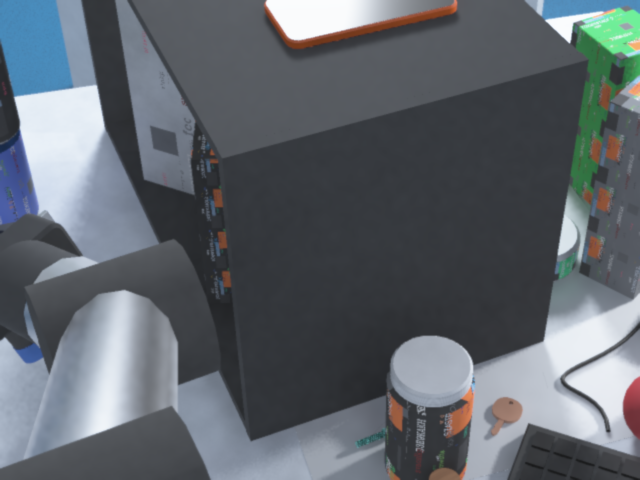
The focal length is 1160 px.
How far back from the lens is the key at 505,412? -> ~101.9 cm
For this image, determine the depth of pixel 620,9. -> ~116.4 cm
Estimate how far pixel 5,148 lies from the key at 505,412 in the physical scene. -> ~54.9 cm
Need the closer of pixel 407,403 and pixel 126,412 to the camera. -> pixel 126,412
